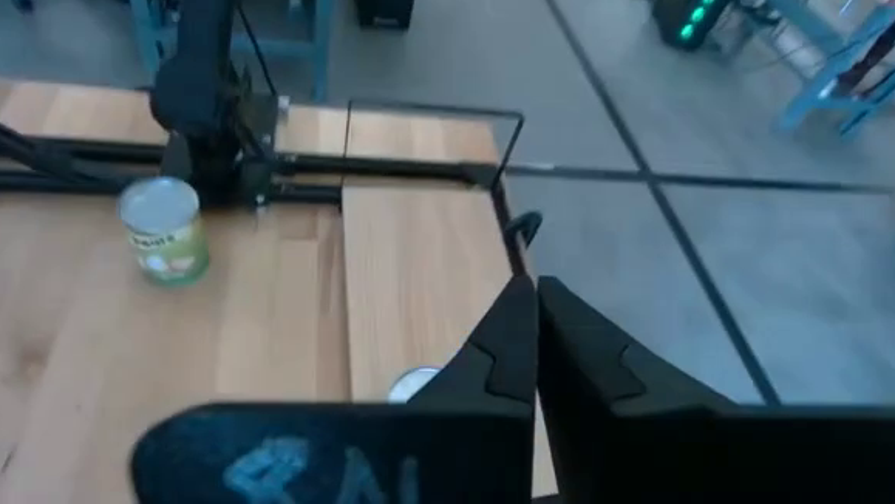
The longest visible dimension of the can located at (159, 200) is 11.6 cm.
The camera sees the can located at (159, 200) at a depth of 48.7 cm.
